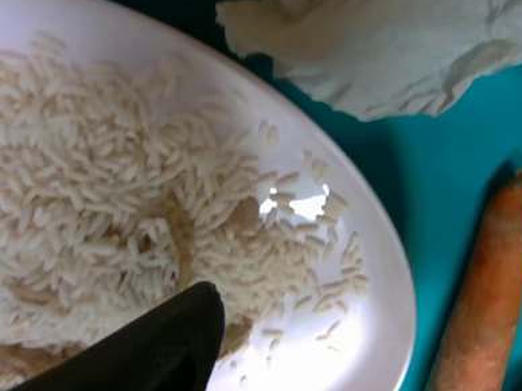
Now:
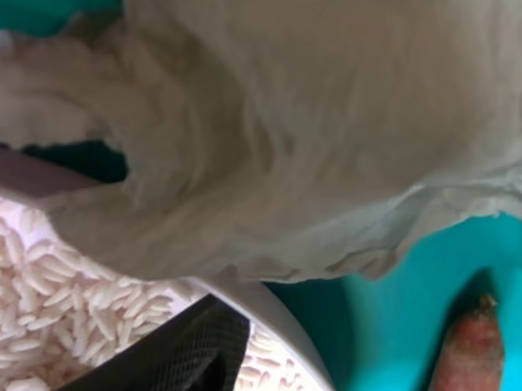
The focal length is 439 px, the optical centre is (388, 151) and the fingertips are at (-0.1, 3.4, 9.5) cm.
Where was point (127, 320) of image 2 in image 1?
[226, 183]
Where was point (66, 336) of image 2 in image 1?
[180, 191]
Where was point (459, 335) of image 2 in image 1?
[497, 204]
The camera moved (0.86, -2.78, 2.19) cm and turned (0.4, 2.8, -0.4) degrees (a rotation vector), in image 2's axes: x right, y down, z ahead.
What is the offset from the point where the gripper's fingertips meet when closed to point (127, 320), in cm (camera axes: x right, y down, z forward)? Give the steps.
In image 1: (226, 183)
Lens distortion: small
Corrected for the turn = (226, 183) rotated by (-0.4, -2.8, 0.4) degrees = (201, 186)
Shift in y = 186 - 320 = -134 px
Pixels from centre = 186 - 151 = 35 px
Depth = (focal length * move down - pixels from centre * move ahead) / shift = (439 * (-2.78) - 35 * 2.19) / (-134) = (-1220.42 - 76.65) / (-134) = -1297.07 / (-134) = 9.7 cm
Right of the camera = (x - centre x) * depth / focal length = (127 - 388) * 9.7 / 439 = -5.8 cm
Down from the camera = (y - centre y) * depth / focal length = (320 - 151) * 9.7 / 439 = 3.7 cm
Offset = (right, down, depth) - fingertips = (-5.8, 3.7, 9.7) - (-0.1, 3.4, 9.5) = (-5.7, 0.3, 0.2) cm
Between the fingers? no
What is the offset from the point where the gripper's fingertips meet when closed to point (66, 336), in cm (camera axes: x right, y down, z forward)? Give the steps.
In image 1: (180, 191)
Lens distortion: small
Corrected for the turn = (180, 191) rotated by (-0.4, -2.8, 0.4) degrees = (153, 194)
Shift in y = 194 - 336 = -142 px
Pixels from centre = 194 - 151 = 43 px
Depth = (focal length * move down - pixels from centre * move ahead) / shift = (439 * (-2.78) - 43 * 2.19) / (-142) = (-1220.42 - 94.17) / (-142) = -1314.59 / (-142) = 9.3 cm
Right of the camera = (x - centre x) * depth / focal length = (66 - 388) * 9.3 / 439 = -6.8 cm
Down from the camera = (y - centre y) * depth / focal length = (336 - 151) * 9.3 / 439 = 3.9 cm
Offset = (right, down, depth) - fingertips = (-6.8, 3.9, 9.3) - (-0.1, 3.4, 9.5) = (-6.7, 0.5, -0.2) cm
Between the fingers? no
